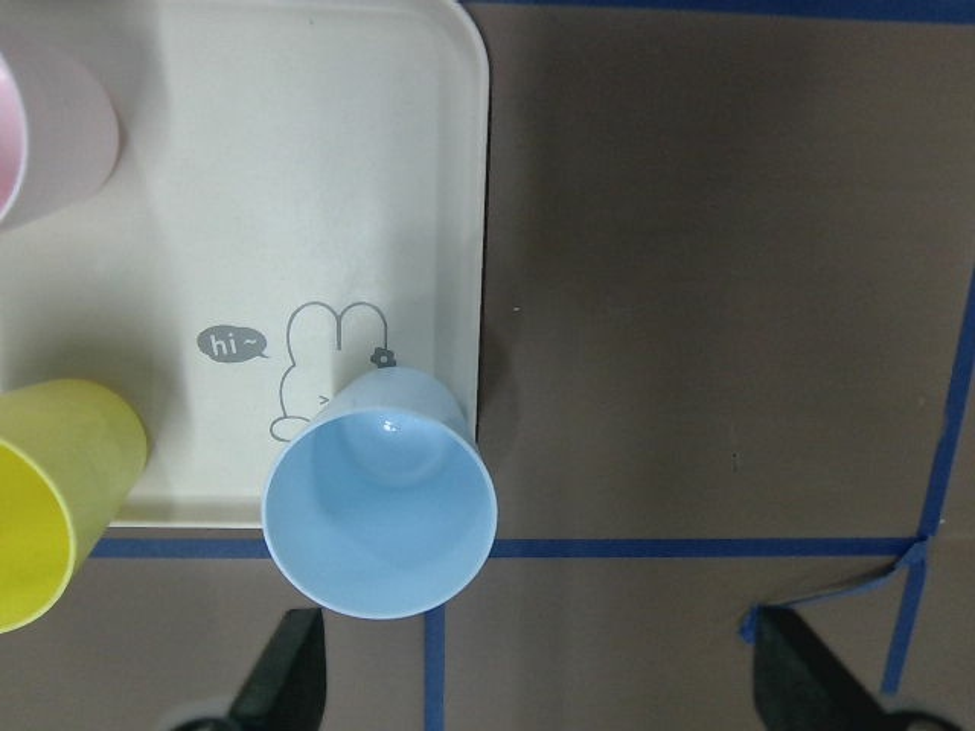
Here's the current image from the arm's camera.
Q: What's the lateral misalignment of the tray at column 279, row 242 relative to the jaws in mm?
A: 99 to the left
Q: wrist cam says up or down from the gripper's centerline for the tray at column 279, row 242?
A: up
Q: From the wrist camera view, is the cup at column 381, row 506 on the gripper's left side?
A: yes
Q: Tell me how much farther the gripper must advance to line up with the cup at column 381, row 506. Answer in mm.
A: 134
